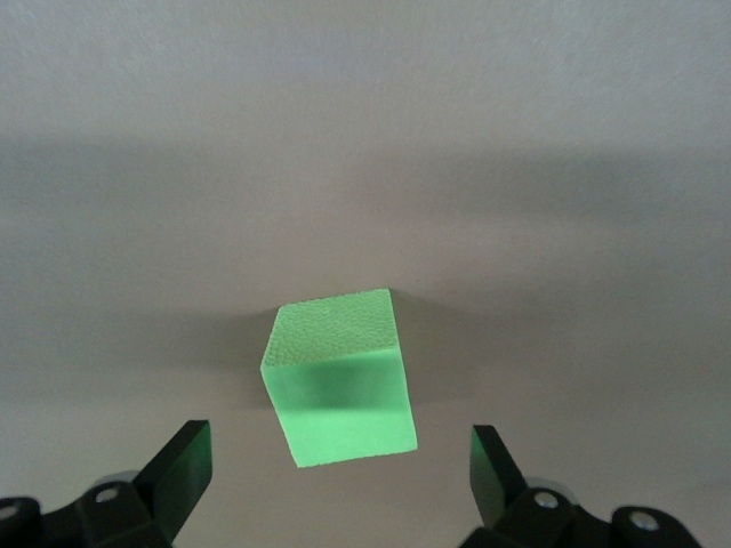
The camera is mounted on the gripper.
> How far forward until the jaws are level with the green block at (334, 376)?
2.7 centimeters
> Shift the hand to face the green block at (334, 376): how much over and up or down?
left: 0.5 centimeters, then up: 1.8 centimeters
